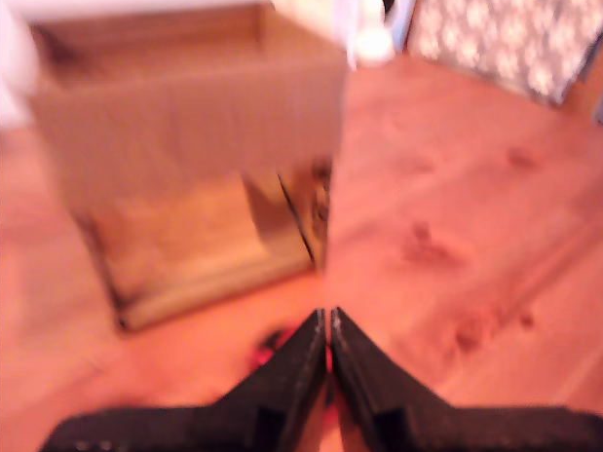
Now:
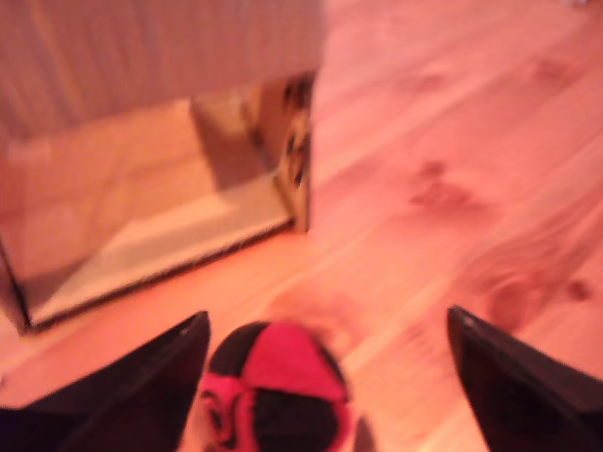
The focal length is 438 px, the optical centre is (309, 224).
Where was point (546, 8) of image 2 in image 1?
[522, 113]
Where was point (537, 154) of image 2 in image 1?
[503, 224]
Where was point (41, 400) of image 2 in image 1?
on the gripper
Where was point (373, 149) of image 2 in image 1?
[376, 215]
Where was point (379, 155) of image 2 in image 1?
[380, 219]
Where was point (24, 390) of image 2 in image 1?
[117, 367]
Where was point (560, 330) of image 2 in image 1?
[509, 351]
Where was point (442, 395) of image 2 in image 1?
hidden
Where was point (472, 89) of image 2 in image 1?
[456, 173]
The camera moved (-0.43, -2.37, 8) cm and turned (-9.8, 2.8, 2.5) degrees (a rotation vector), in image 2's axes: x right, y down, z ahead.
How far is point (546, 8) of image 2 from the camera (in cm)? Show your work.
Same point in image 1: (522, 113)
Lens distortion: small
Without the rotation = (522, 113) rotated by (9.8, -2.8, -2.5) degrees = (501, 23)
Disparity in x = 501 - 546 = -45 px
Pixels from centre = 501 - 309 = 192 px
Depth = (focal length * move right - pixels from centre * move ahead) / disparity = (438 * (-0.43) - 192 * 8) / (-45) = (-188.34 - 1536) / (-45) = -1724.34 / (-45) = 38.3 cm
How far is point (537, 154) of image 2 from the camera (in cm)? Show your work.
Same point in image 1: (503, 224)
Lens distortion: small
Without the rotation = (503, 224) rotated by (9.8, -2.8, -2.5) degrees = (479, 141)
Disparity in x = 479 - 537 = -58 px
Pixels from centre = 479 - 309 = 170 px
Depth = (focal length * move right - pixels from centre * move ahead) / disparity = (438 * (-0.43) - 170 * 8) / (-58) = (-188.34 - 1360) / (-58) = -1548.34 / (-58) = 26.7 cm
